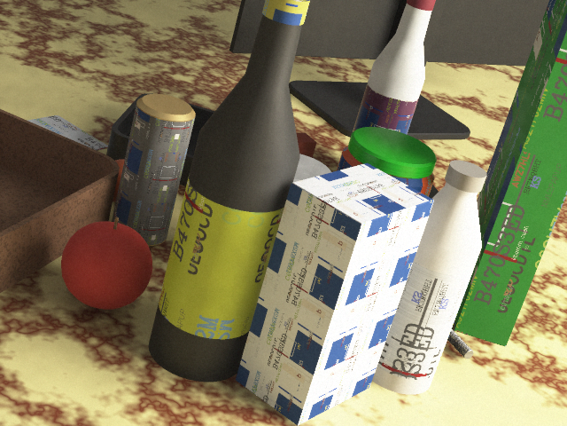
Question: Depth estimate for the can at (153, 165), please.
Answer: 0.997 meters

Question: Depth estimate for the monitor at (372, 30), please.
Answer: 1.456 meters

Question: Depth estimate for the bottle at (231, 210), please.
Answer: 0.808 meters

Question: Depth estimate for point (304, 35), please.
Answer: 1.400 meters

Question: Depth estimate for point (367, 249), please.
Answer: 0.803 meters

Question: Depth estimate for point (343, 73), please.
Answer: 1.661 meters

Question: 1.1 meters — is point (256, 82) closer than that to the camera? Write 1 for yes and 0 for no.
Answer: 1

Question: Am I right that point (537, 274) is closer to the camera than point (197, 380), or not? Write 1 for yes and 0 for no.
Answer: 0

